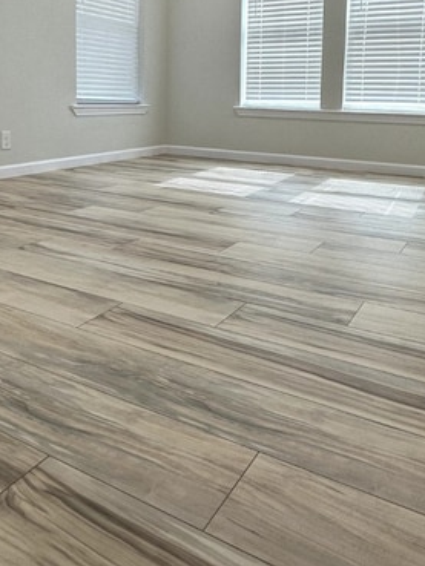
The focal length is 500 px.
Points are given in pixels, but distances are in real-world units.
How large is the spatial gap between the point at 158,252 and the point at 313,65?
9.35ft

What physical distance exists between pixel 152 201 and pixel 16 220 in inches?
30.4

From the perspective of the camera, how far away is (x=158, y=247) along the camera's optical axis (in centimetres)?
204

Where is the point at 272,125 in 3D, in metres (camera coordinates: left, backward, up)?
(-0.54, -4.28, 1.45)

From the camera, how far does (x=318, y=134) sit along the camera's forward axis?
4.12 m

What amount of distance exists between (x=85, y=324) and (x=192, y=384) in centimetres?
39

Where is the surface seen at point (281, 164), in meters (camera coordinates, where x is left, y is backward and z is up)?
(-0.61, -4.29, 1.08)

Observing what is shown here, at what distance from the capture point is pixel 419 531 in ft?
2.76

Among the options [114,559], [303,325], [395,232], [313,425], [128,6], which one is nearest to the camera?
[114,559]

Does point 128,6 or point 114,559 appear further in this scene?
point 128,6

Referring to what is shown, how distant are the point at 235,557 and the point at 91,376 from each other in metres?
0.51

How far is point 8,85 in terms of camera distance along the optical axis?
3.18 metres

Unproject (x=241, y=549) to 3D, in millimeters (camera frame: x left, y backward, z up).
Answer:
(-39, -800, -332)

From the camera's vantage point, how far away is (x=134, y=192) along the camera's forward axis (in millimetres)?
3090

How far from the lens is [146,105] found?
4.46m

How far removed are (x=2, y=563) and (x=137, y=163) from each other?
378 cm

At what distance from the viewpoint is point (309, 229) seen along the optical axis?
2.34 m

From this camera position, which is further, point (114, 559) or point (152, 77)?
point (152, 77)

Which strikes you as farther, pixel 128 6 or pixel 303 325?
pixel 128 6

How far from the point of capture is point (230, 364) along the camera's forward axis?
124cm

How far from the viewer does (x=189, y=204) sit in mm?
2788

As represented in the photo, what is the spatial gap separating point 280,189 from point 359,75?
56.6 inches

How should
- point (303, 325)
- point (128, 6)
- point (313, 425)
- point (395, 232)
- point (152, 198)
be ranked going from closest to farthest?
point (313, 425) → point (303, 325) → point (395, 232) → point (152, 198) → point (128, 6)
